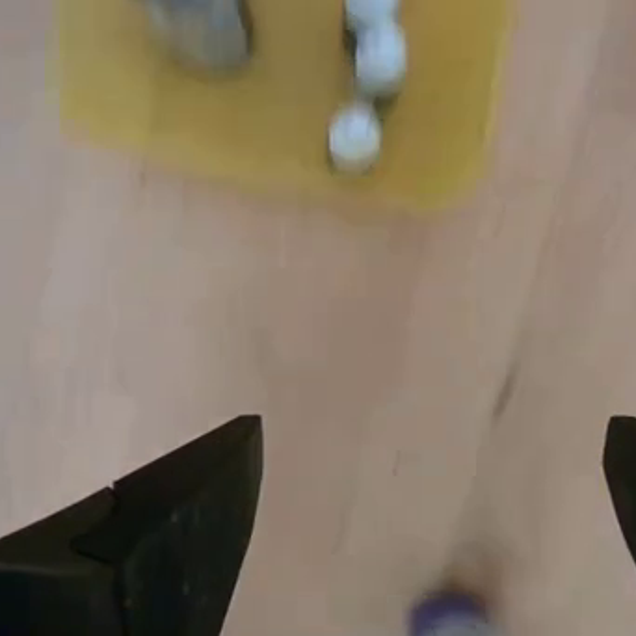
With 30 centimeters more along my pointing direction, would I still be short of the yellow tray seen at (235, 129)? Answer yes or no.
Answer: no
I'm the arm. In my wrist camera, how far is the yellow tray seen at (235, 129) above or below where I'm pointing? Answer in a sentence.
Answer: The TCP, moving up or down in the tool frame to center on the yellow tray seen at (235, 129), needs to go 5.3 centimeters up.
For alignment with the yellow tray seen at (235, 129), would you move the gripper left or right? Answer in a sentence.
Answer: Relative to the gripper, the yellow tray seen at (235, 129) is on the left.
